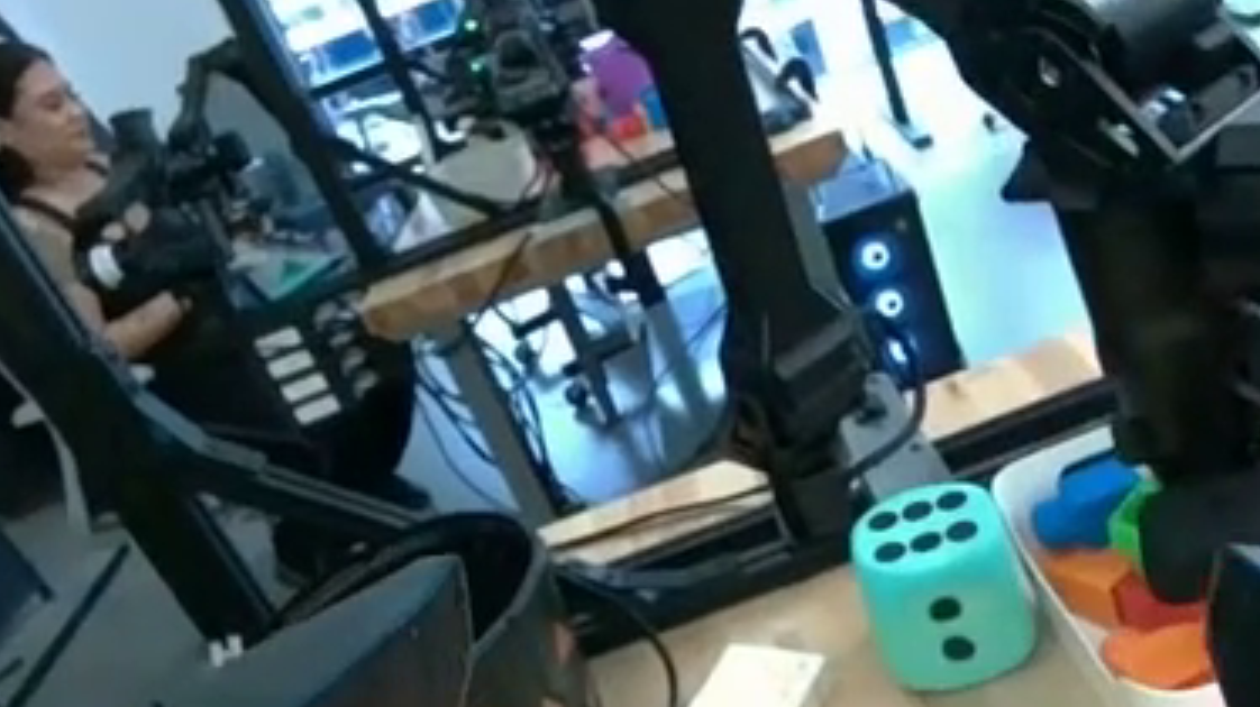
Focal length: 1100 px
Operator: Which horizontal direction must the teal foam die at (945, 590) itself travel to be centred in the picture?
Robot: left
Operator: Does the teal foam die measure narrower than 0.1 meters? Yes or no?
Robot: yes
